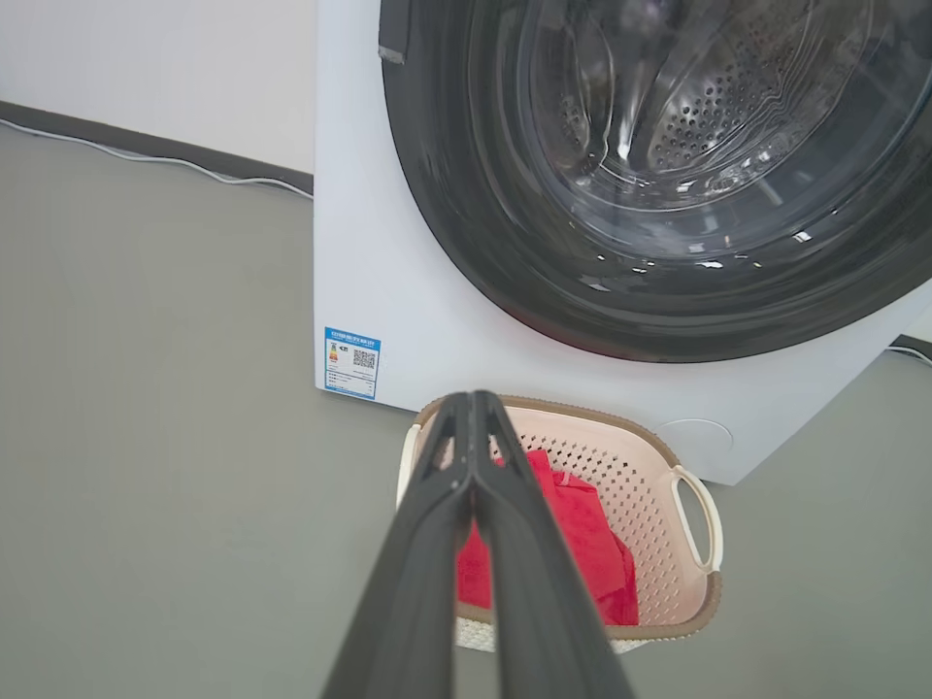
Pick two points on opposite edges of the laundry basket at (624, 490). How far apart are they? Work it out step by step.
Real size ≈ 24.9 cm
Endpoints: (588, 410), (690, 634)
Size in pixels = √((690 - 588)² + (634 - 410)²) = 246 px
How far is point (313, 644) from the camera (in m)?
0.473
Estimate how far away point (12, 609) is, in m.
0.424
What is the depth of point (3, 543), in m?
0.468
